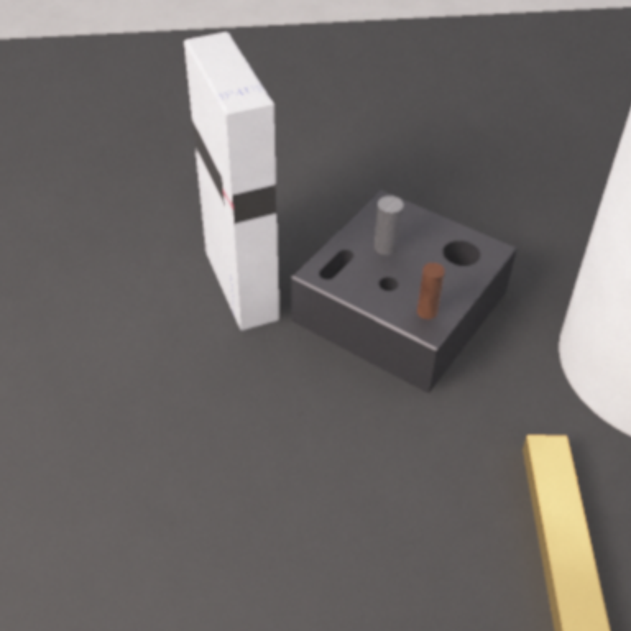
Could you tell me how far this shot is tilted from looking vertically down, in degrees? 43
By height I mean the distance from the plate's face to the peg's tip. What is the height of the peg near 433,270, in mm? 21
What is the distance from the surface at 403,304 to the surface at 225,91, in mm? 102
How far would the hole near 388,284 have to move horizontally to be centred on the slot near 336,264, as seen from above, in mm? 22
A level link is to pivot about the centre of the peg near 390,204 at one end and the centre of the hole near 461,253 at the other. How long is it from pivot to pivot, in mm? 29
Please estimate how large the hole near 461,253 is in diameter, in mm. 15
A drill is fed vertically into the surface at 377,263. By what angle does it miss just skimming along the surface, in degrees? 90
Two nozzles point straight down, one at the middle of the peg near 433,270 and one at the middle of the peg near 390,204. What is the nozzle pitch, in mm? 37
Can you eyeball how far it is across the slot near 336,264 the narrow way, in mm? 7
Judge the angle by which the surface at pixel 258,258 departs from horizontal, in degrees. 90
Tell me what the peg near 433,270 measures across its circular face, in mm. 8
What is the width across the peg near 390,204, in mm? 9
